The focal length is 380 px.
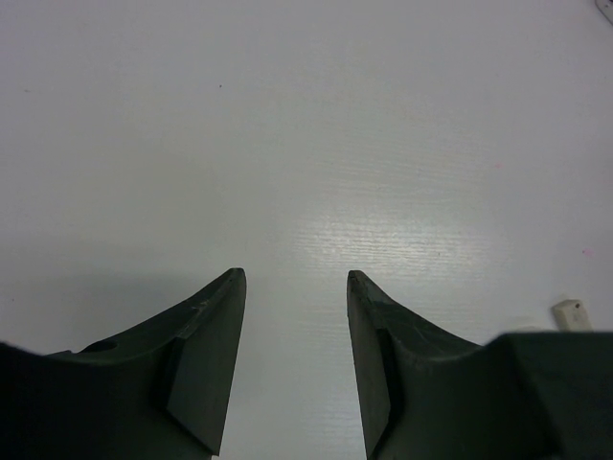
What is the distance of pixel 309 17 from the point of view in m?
0.297

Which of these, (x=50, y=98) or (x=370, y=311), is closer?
(x=370, y=311)

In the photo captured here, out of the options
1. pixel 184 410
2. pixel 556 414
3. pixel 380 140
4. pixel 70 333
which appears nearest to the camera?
pixel 556 414

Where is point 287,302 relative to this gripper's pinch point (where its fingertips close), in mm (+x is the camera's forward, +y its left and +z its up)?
(127, 10, -33)

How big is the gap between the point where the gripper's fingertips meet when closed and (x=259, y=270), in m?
0.130

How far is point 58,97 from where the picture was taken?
0.862 feet

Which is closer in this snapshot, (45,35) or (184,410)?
(184,410)

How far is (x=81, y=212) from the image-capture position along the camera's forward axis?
25.9 centimetres

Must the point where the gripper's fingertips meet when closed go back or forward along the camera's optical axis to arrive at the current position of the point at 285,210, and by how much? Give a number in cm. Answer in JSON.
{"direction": "forward", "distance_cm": 13.2}

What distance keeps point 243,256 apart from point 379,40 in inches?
8.13

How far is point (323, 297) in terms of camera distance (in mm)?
281

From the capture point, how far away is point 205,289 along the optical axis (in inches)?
4.65

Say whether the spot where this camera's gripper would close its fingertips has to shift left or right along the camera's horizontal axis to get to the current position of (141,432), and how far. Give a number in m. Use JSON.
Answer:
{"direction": "left", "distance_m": 0.023}

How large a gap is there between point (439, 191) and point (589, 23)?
0.222 m

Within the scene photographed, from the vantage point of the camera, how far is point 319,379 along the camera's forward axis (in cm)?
27.6

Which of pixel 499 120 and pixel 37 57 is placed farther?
pixel 499 120

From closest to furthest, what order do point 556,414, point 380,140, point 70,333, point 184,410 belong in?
1. point 556,414
2. point 184,410
3. point 70,333
4. point 380,140

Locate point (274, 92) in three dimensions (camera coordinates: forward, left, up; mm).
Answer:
(287, 27, 110)

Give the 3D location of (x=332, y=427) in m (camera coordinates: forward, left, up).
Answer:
(0.274, -0.018, -0.142)

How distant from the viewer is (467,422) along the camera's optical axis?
1.79 inches

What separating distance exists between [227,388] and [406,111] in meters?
0.259

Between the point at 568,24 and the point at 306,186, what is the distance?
287mm

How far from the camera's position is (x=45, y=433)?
1.71 inches

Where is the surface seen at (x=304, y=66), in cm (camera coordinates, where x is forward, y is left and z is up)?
(29.3, 0.4, 13.2)

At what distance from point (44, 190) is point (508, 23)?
0.397m

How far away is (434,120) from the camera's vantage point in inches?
12.08
